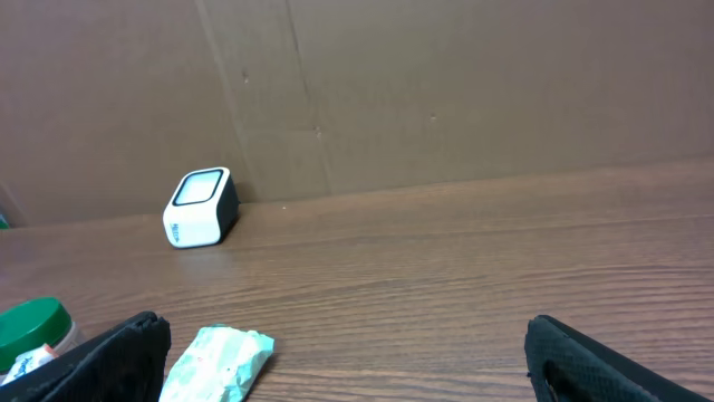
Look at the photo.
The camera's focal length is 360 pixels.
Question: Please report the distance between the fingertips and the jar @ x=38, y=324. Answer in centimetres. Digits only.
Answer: 34.8

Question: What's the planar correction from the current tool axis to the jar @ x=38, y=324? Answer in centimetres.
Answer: left by 26.9; down by 15.2

